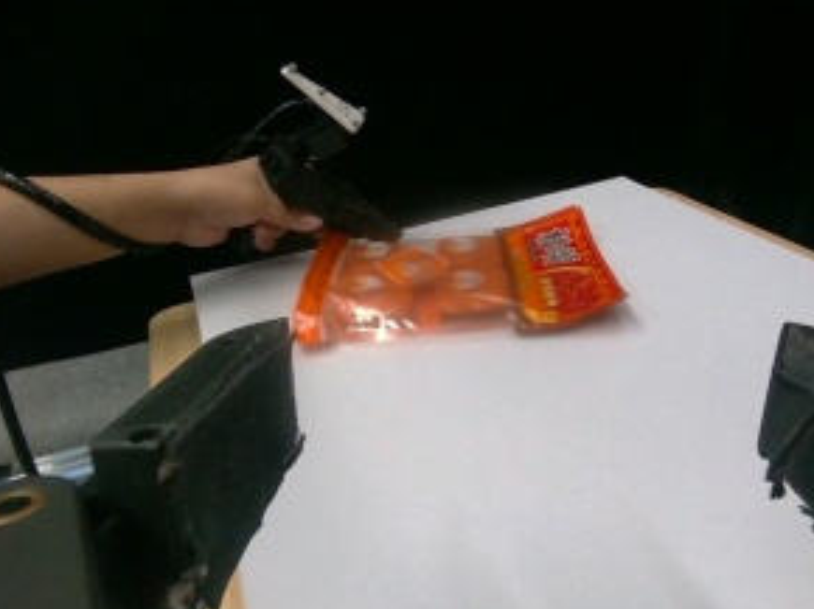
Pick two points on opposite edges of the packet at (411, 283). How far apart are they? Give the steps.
Real span ≈ 25.7 cm
Endpoints: (300, 295), (605, 263)
Span in pixels = √((605 - 300)² + (295 - 263)²) = 307 px
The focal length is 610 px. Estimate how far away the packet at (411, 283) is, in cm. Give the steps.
Depth = focal length × real span / span in pixels = 610 × 25.7 / 307 = 51.1 cm
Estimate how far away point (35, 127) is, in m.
1.044
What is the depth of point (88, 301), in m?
1.347
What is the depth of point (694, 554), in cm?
29.0
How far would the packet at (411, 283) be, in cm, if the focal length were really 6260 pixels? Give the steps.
Depth = focal length × real span / span in pixels = 6260 × 25.7 / 307 = 524.0 cm
